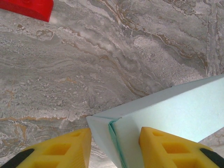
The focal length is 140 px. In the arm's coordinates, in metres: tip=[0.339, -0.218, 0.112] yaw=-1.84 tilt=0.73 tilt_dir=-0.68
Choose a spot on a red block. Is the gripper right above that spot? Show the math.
Red block: pixel (26, 7)
Going straight down, the gripper lands at: (115, 135)
Offset right in the picture ≈ -0.087 m
Offset up in the picture ≈ 0.140 m
Picture right, in the arm's axes = (cos(yaw), sin(yaw)) = (cos(-1.84), sin(-1.84)) = (-0.266, -0.964)
Picture up, in the arm's axes = (-sin(yaw), cos(yaw)) = (0.964, -0.266)
Move = offset right · picture right + offset up · picture up = -0.087 · (-0.266, -0.964) + 0.140 · (0.964, -0.266) = (0.158, 0.047) m
Goal = tip + move = (0.339, -0.218) + (0.158, 0.047) = (0.497, -0.171) m
Distance to move = √(0.158² + 0.047²) = 0.165 m
Lined up (within 0.02 m)? 0.165 ≥ 0.02, so no
